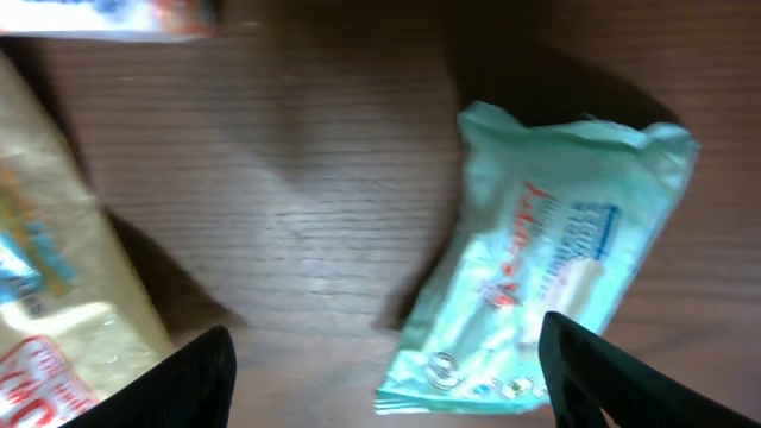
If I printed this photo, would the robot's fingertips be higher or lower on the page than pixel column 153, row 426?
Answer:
higher
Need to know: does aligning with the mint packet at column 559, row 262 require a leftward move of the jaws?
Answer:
no
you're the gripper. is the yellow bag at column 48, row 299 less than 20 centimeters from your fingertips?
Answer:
yes
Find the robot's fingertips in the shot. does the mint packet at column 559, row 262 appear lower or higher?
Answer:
higher
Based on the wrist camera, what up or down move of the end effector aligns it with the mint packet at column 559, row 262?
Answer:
up: 0.9 centimeters
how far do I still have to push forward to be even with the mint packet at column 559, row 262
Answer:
2.8 centimeters
